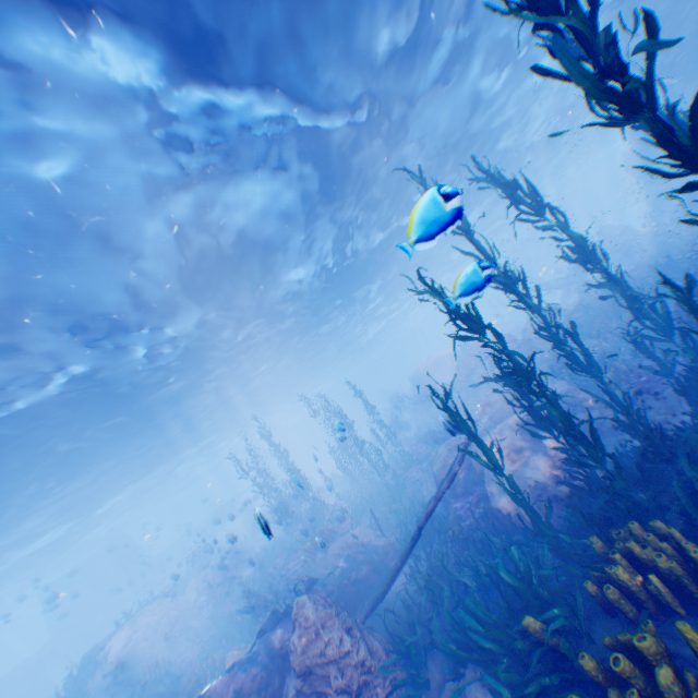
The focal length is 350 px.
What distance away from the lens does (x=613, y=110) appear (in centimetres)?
312

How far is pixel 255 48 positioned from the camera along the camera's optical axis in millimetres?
8117

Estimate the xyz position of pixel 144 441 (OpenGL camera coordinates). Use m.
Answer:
(-15.01, -6.76, -25.61)

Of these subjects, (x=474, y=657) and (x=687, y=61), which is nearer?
(x=474, y=657)

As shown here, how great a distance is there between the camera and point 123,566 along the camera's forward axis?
4103cm

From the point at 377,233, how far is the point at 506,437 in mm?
15102

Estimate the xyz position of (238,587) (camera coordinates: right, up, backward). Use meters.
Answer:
(-7.47, -16.09, -23.56)

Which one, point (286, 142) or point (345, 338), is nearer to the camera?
point (286, 142)

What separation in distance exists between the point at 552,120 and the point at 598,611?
29.3m

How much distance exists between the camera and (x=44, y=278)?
9.57 m

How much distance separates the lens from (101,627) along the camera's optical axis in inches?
1399

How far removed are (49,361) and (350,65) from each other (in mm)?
13942

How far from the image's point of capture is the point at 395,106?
1278 centimetres

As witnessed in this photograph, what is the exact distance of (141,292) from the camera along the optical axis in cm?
1245

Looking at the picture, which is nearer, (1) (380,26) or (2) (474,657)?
(2) (474,657)

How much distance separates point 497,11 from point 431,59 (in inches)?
438

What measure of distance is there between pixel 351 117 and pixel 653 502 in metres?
12.9

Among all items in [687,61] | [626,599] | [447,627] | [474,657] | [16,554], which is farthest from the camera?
[16,554]

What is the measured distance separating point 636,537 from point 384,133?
14.4m

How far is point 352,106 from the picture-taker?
11.5 m

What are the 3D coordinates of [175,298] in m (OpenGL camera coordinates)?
(-6.95, 2.03, -13.94)

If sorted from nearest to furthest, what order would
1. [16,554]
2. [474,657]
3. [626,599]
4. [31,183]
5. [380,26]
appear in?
[626,599] < [474,657] < [31,183] < [380,26] < [16,554]

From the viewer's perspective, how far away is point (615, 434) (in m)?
10.3
